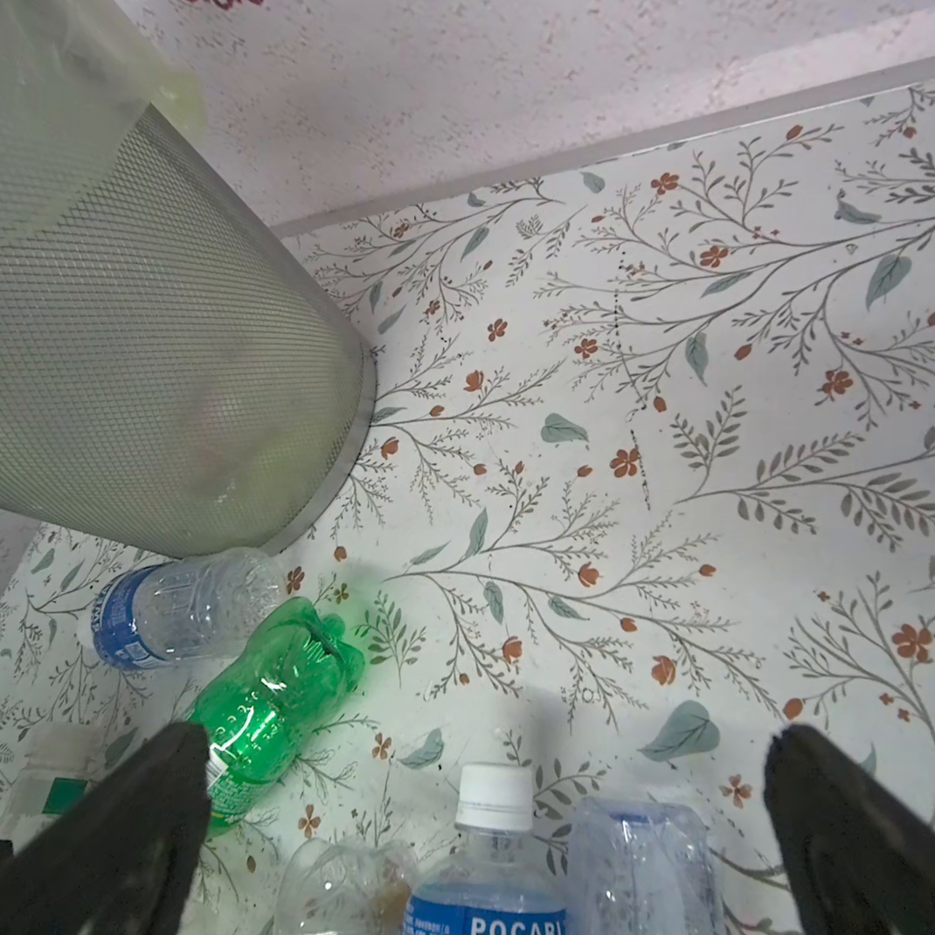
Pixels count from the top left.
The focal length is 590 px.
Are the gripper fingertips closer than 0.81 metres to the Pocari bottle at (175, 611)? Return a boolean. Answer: True
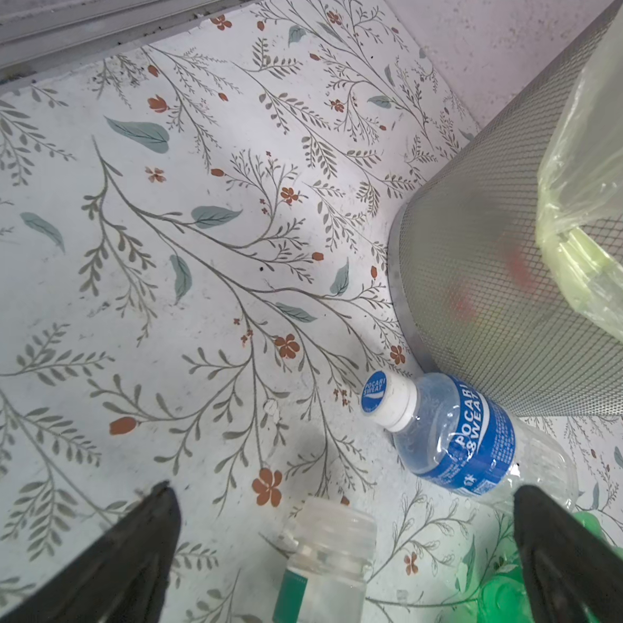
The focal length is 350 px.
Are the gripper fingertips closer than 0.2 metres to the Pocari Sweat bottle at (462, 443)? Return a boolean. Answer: True
